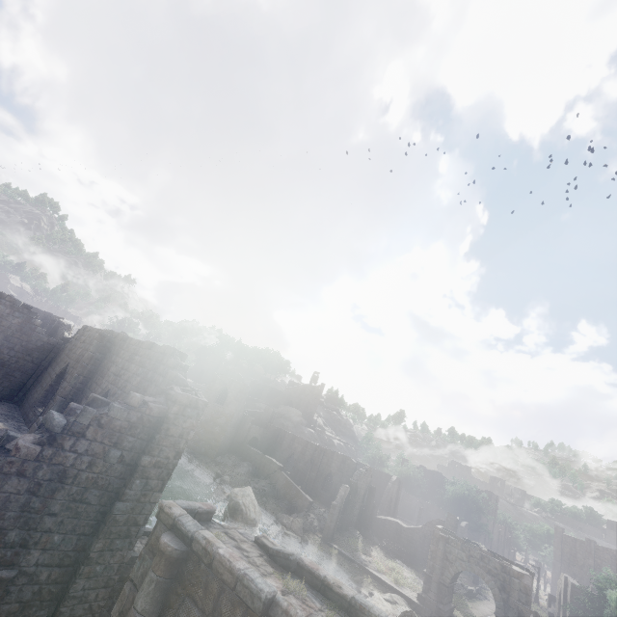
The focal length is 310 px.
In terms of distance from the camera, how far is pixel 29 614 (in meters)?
8.52

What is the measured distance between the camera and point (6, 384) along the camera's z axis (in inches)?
874

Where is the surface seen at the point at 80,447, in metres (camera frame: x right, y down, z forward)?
(-6.81, 4.16, 9.22)

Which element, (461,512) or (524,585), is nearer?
(524,585)

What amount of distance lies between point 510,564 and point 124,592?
104 ft

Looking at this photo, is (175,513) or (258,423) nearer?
(175,513)

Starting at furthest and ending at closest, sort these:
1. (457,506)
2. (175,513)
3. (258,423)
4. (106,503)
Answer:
(457,506) → (258,423) → (106,503) → (175,513)

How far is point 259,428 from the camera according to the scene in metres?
52.9

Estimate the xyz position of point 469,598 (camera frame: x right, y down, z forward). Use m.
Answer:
(17.64, 31.84, 33.91)

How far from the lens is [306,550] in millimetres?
30859

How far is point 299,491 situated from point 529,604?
23180 mm

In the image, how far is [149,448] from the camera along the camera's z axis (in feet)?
34.1

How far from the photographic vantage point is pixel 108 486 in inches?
385

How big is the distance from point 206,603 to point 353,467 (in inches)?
1760

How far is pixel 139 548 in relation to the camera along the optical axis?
451 inches

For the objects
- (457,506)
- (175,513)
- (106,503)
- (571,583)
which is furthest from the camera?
(457,506)

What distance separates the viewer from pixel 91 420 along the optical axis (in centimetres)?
939

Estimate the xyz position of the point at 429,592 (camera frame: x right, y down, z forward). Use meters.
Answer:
(10.60, 24.88, 27.03)

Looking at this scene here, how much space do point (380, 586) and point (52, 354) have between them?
34472mm

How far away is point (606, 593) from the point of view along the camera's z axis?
975 inches

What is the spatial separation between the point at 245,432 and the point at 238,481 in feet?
32.7

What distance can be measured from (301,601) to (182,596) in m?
2.31

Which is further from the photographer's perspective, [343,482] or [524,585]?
[343,482]
